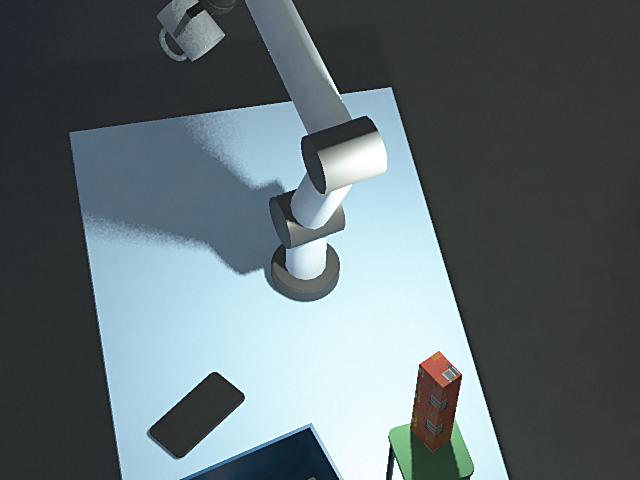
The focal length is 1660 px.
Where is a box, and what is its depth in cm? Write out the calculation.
Pixel: (435, 401)
Edges: (414, 397), (456, 405)
Span in pixels = √((456 − 414)² + (405 − 397)²) = 43 px
True span ≈ 6.2 cm
Distance = focal length × true span ÷ span in pixels = 1660 × 6.2 ÷ 43 = 239.3 cm
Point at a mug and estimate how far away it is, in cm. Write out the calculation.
Pixel: (193, 34)
Edges: (166, 7), (203, 54)
Span in pixels = √((203 − 166)² + (54 − 7)²) = 60 px
True span ≈ 11.0 cm
Distance = focal length × true span ÷ span in pixels = 1660 × 11.0 ÷ 60 = 304.3 cm
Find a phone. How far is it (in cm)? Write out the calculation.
Pixel: (197, 414)
Edges: (163, 445), (231, 383)
Span in pixels = √((231 − 163)² + (445 − 383)²) = 92 px
True span ≈ 15.8 cm
Distance = focal length × true span ÷ span in pixels = 1660 × 15.8 ÷ 92 = 285.1 cm
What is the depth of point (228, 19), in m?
4.118
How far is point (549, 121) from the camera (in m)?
3.954
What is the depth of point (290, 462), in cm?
267.8
